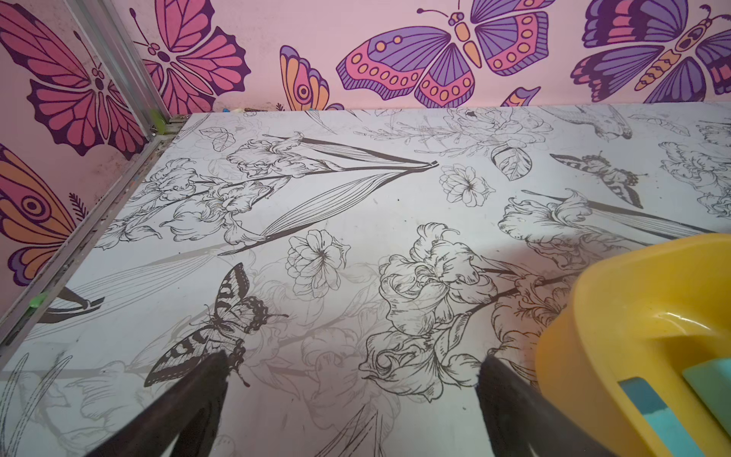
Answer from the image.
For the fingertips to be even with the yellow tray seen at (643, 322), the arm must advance 6.9cm.
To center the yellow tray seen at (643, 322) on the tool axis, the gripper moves 20.0cm right and 5.0cm down.
